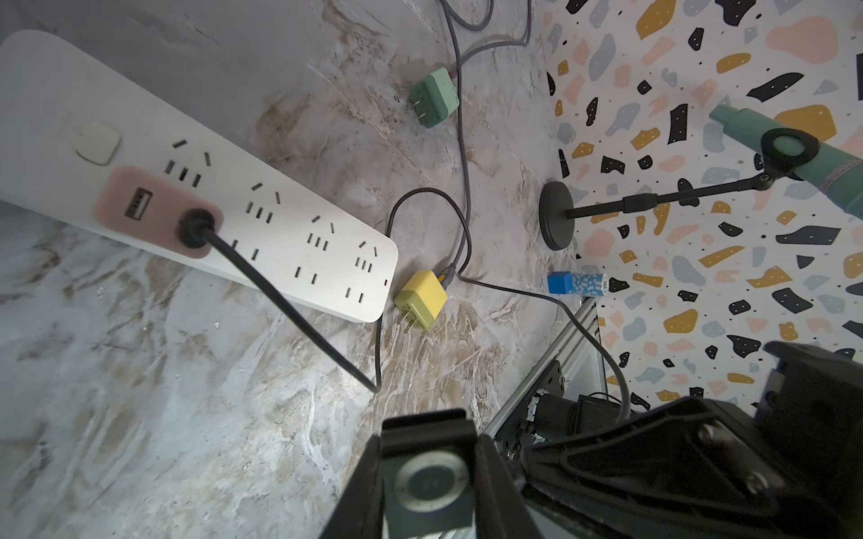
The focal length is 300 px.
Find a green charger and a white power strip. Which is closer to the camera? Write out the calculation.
Green charger: at (433, 96), depth ≈ 31.4 cm
White power strip: at (70, 103), depth ≈ 14.5 cm
Comparison: 14.5 < 31.4
Closer to the camera: white power strip
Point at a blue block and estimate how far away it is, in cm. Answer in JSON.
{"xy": [562, 277], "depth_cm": 53.8}
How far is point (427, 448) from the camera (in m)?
0.082
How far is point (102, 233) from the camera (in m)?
0.154
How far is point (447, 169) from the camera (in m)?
0.362
